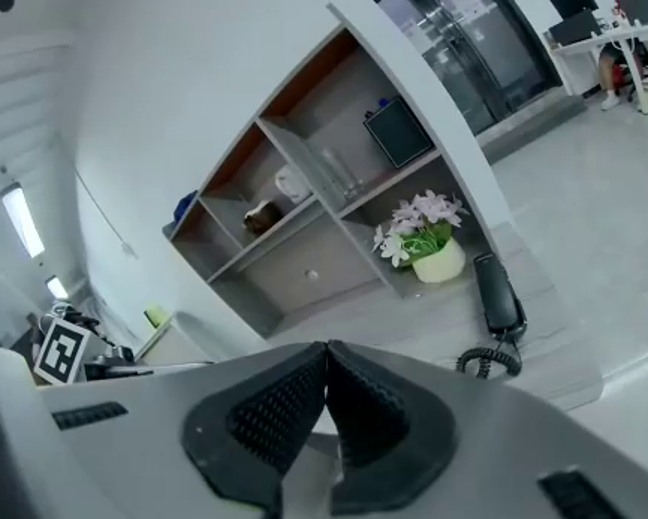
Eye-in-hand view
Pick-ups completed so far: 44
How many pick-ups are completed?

44 pick-ups have been completed so far.

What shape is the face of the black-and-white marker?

Roughly square

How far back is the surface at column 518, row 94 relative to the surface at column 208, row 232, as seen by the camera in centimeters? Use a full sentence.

Depth-wise, the surface at column 518, row 94 exceeds the surface at column 208, row 232 by 93 centimeters.

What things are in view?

A shelf unit, a potted plant with flowers, a telephone, a dark-screened frame, a white mug, a glass door and a black-and-white marker are in view.

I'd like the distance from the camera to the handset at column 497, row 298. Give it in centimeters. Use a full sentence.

The photo places the handset at column 497, row 298 at a depth of 30 centimeters.

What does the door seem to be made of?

The door seems to be made of glass with a dark frame.

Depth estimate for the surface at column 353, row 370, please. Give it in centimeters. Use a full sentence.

Looking through the camera, the surface at column 353, row 370 is about 9 centimeters away.

